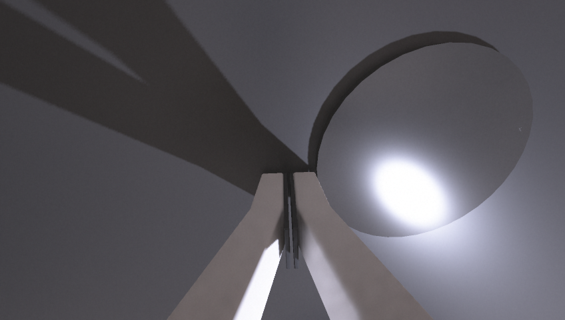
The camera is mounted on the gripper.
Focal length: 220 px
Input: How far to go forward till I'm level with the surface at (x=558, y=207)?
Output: 0.4 inches
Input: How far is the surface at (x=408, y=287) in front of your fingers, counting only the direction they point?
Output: 0.3 inches
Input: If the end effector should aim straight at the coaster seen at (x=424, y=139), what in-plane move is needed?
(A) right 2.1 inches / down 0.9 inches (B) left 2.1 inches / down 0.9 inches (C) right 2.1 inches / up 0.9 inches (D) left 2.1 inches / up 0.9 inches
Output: C
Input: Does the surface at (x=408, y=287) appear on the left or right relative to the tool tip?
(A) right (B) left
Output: A
